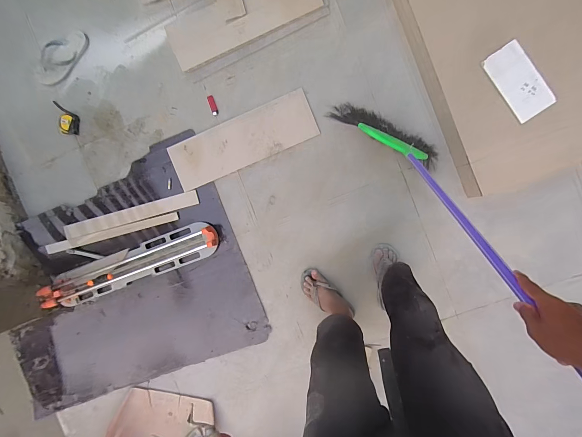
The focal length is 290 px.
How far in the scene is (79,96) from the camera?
1193 millimetres

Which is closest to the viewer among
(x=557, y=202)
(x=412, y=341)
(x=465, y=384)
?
(x=465, y=384)

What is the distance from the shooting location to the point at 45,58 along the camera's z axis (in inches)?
46.74

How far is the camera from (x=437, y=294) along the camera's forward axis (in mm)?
1103

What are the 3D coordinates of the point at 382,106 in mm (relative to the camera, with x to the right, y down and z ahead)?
(355, -435, 1127)

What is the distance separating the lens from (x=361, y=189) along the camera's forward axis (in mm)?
1110

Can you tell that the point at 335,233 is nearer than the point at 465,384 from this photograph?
No

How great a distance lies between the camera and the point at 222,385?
1.19 metres

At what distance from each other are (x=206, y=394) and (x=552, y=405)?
1352 mm

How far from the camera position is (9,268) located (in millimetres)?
1118

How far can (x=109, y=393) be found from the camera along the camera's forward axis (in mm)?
1246

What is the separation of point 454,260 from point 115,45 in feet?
5.12

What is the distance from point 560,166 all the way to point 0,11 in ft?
7.44

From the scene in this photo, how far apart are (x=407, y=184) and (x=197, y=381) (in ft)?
3.80

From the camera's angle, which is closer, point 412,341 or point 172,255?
point 412,341

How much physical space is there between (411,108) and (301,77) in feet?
1.44

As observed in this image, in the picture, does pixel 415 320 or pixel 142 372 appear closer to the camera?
pixel 415 320

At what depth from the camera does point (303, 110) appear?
108.8 cm

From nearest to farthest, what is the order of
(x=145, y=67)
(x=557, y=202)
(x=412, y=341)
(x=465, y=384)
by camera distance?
(x=465, y=384) < (x=412, y=341) < (x=557, y=202) < (x=145, y=67)

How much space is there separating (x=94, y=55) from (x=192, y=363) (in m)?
1.33

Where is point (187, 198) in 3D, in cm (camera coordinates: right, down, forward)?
(-40.6, -7.7, 114.0)

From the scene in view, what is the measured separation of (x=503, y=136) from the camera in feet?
3.24

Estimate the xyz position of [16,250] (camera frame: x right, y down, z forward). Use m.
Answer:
(-1.088, 0.126, 1.149)
